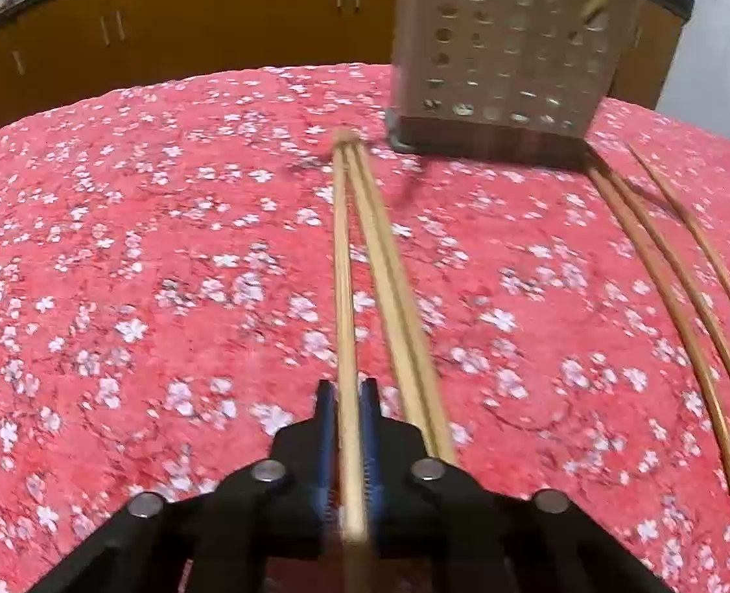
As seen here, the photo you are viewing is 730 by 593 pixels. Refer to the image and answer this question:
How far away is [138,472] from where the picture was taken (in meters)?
0.108

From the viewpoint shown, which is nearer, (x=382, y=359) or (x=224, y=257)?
(x=382, y=359)

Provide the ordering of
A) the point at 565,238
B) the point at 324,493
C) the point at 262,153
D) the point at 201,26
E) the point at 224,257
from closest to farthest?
the point at 324,493
the point at 224,257
the point at 565,238
the point at 262,153
the point at 201,26

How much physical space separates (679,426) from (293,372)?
0.537ft

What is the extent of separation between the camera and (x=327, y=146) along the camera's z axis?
8.80 inches

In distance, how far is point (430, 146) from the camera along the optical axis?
22.3 cm

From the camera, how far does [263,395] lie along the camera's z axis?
0.130 m

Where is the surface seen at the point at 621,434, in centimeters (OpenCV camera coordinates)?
(10.0, 5.3, 12.5)

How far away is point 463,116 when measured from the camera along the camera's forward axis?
0.676ft

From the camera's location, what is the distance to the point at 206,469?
112 mm

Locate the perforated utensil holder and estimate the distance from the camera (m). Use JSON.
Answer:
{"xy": [511, 46], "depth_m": 0.169}

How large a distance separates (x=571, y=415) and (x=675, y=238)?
6.57 inches

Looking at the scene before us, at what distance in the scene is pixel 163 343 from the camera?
5.45 inches

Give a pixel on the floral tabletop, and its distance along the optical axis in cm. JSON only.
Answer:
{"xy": [90, 293], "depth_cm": 14.9}

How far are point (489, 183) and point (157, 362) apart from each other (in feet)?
0.620

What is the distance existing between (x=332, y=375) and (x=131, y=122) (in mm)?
251

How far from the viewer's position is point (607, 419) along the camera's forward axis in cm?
12.9

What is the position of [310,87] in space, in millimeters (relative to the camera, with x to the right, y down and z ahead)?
(-40, -159, 274)
